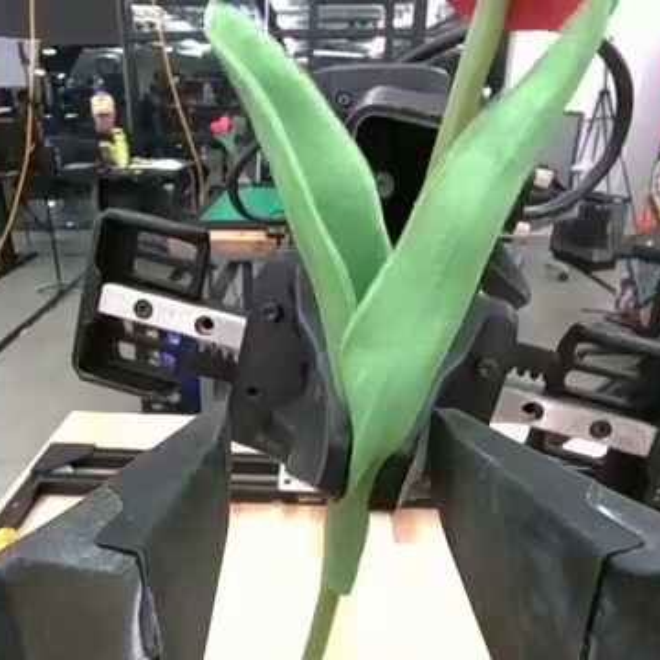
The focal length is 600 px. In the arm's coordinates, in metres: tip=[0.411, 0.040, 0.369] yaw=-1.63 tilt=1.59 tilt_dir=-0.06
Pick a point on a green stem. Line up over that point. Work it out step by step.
Green stem: pixel (483, 37)
Spot straight below the gripper: (330, 439)
Error right in the image ≈ 0.023 m
Error up in the image ≈ 0.005 m
Image right, in the arm's axes = (cos(yaw), sin(yaw)) = (cos(-1.63), sin(-1.63)) = (-0.059, -0.998)
Image up, in the arm's axes = (-sin(yaw), cos(yaw)) = (0.998, -0.059)
Move = error right × image right + error up × image up = 0.023 × (-0.059, -0.998) + 0.005 × (0.998, -0.059) = (0.004, -0.023) m
New position = tip + move = (0.411, 0.040) + (0.004, -0.023) = (0.415, 0.017) m
Distance to move = √(0.004² + (-0.023)²) = 0.023 m
Already lined up (within 0.02 m)? 0.023 ≥ 0.02, so no
